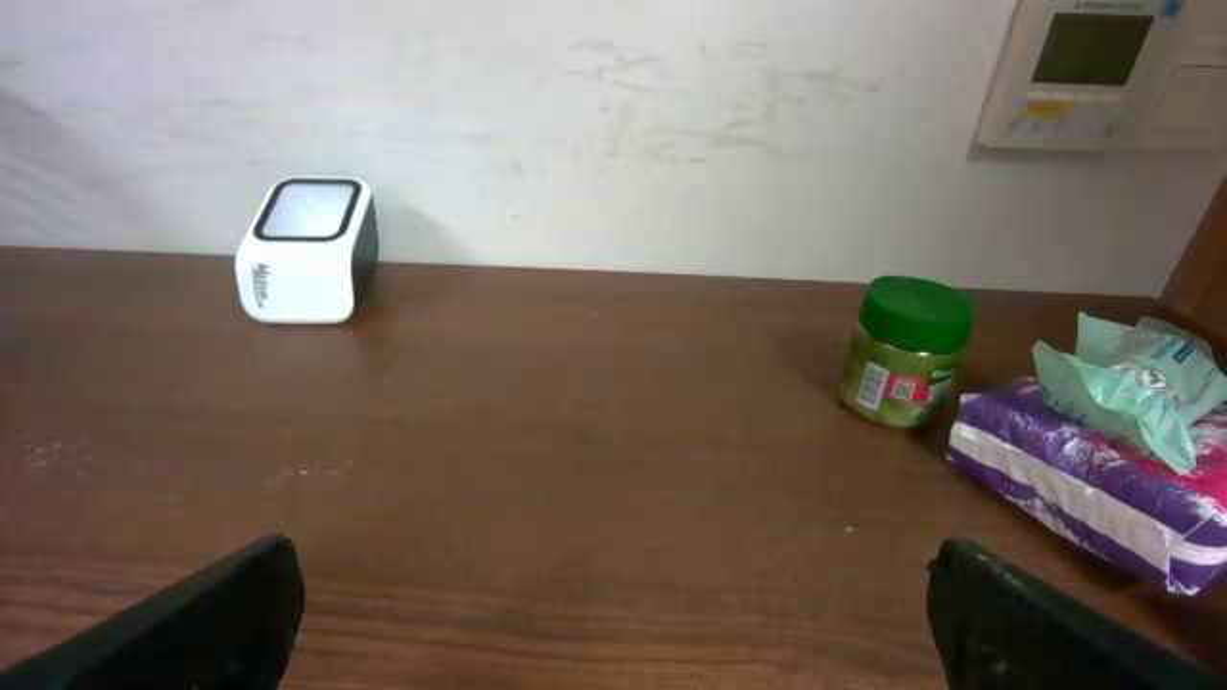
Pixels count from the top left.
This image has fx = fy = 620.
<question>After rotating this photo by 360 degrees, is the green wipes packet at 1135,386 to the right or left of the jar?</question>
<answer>Right</answer>
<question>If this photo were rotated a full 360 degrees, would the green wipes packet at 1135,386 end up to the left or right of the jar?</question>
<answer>Right</answer>
